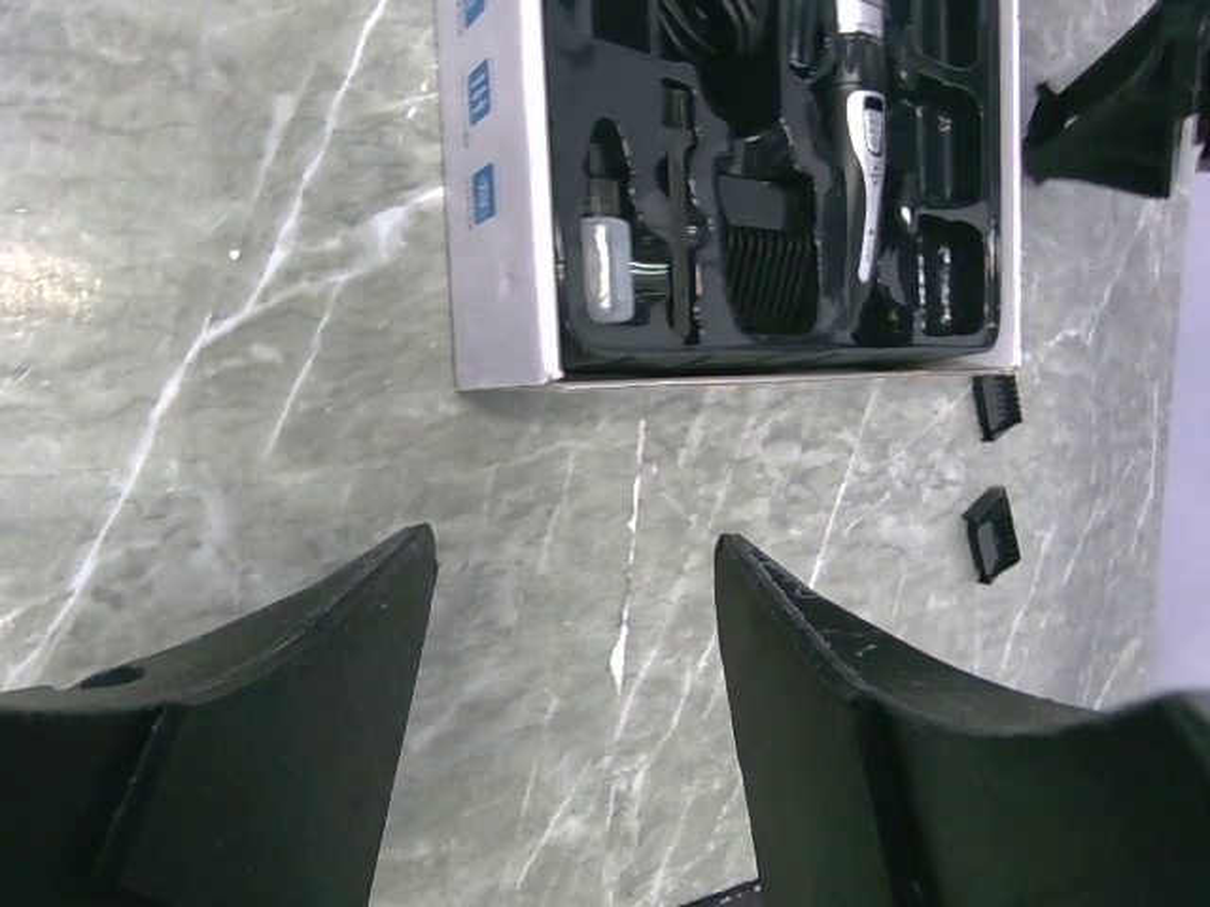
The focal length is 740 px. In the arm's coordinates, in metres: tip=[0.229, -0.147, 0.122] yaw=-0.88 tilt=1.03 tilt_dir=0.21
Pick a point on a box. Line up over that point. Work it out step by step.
Box: at (501, 121)
Spot straight below the gripper: (373, 507)
Error right in the picture ≈ 0.019 m
Error up in the picture ≈ 0.112 m
Picture right, in the arm's axes = (cos(yaw), sin(yaw)) = (cos(-0.88), sin(-0.88)) = (0.637, -0.771)
Picture up, in the arm's axes = (-sin(yaw), cos(yaw)) = (0.771, 0.637)
Move = error right · picture right + error up · picture up = 0.019 · (0.637, -0.771) + 0.112 · (0.771, 0.637) = (0.098, 0.057) m
Target = tip + move = (0.229, -0.147) + (0.098, 0.057) = (0.327, -0.090) m
Distance to move = √(0.098² + 0.057²) = 0.113 m
Lined up already (within 0.02 m)? 0.113 ≥ 0.02, so no
